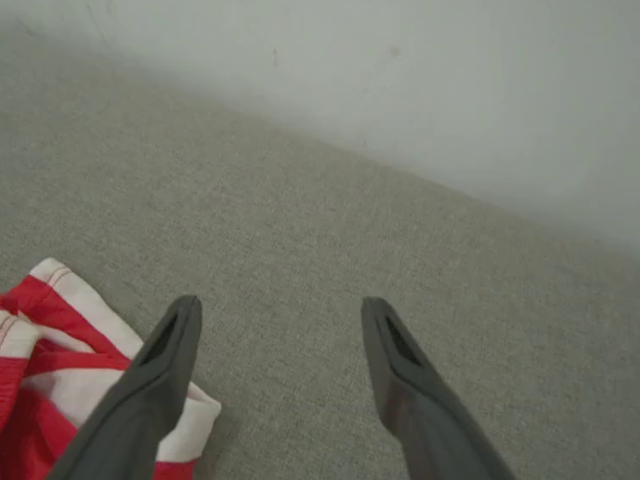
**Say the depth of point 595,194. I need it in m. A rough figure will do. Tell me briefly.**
Point 595,194 appears at a camera distance of 0.43 m.

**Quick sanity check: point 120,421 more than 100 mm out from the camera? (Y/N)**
N

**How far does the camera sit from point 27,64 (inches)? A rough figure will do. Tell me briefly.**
In this image, the depth of point 27,64 is roughly 15 in.

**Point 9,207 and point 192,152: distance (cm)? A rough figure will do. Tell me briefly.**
A string stretched from point 9,207 to point 192,152 would measure 14 cm.

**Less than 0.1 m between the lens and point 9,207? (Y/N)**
N

